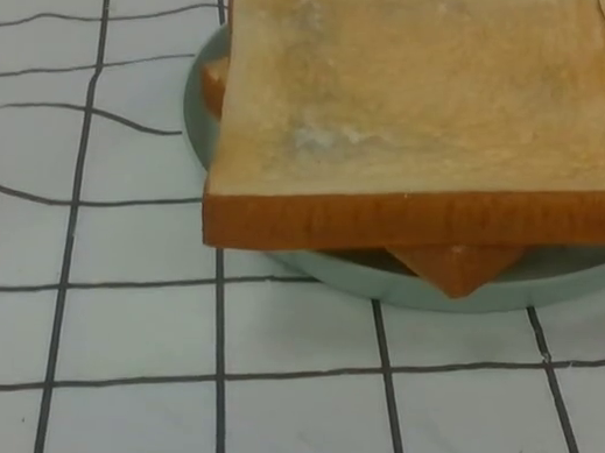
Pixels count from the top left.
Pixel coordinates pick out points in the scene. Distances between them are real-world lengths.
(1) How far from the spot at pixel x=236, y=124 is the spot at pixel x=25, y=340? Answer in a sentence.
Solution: The spot at pixel x=236, y=124 lies at a distance from the spot at pixel x=25, y=340 of about 91 mm.
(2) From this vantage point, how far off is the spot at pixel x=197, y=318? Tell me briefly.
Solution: The spot at pixel x=197, y=318 sits 319 mm from the camera.
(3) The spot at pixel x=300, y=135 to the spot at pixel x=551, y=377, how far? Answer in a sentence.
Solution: The vector from the spot at pixel x=300, y=135 to the spot at pixel x=551, y=377 has a length of 103 mm.
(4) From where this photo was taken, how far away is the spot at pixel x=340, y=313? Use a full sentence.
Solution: The camera's distance to the spot at pixel x=340, y=313 comes out to 322 mm.
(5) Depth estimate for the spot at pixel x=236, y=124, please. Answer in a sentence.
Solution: As far as I can tell, the spot at pixel x=236, y=124 is 287 mm from the camera.
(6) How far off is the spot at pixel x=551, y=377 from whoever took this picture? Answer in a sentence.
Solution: Seen from the camera, the spot at pixel x=551, y=377 lies at a depth of 304 mm.
